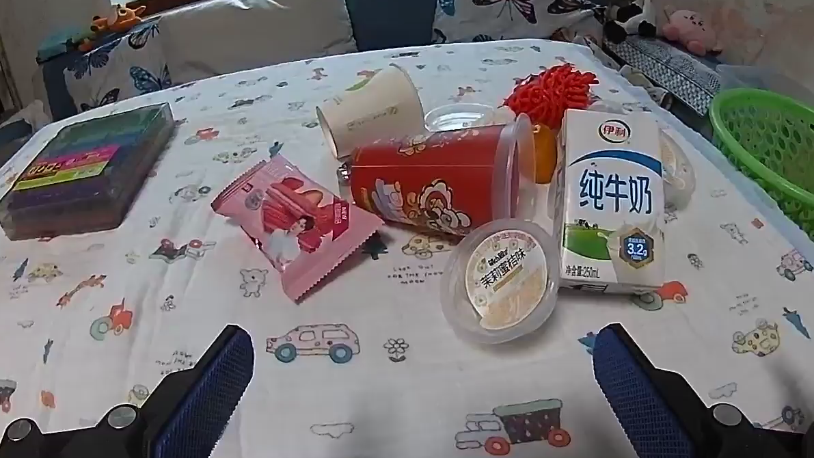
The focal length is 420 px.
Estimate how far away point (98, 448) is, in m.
0.051
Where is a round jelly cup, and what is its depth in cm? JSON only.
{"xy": [500, 283], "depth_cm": 21.6}
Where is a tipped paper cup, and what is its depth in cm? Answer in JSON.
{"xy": [370, 113], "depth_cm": 35.7}
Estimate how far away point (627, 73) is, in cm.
113.0
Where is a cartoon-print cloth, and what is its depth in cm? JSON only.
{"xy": [350, 430], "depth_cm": 18.5}
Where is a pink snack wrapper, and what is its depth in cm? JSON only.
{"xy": [298, 225], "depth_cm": 26.8}
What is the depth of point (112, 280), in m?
0.267
